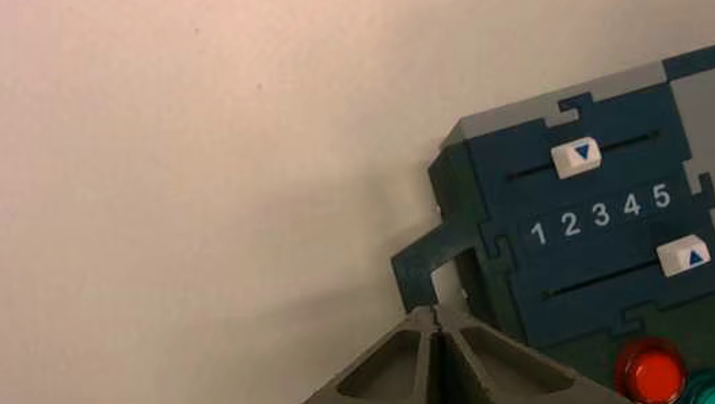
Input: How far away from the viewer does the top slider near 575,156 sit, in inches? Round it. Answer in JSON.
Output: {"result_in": 10}
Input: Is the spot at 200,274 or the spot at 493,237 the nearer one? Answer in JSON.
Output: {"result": "spot at 493,237"}
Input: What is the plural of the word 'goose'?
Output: The plural of 'goose' is 'geese'.
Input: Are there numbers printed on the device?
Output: Yes, white numbers are printed on it.
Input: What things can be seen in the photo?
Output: A dark blue and grey panel with sliders, numbers and round buttons, a pale surface, and the gripper's jaws.
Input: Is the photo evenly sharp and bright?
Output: No, it is somewhat soft and dim, with a warm tint on the pale surface.
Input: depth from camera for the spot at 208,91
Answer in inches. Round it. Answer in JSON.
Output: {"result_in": 14}
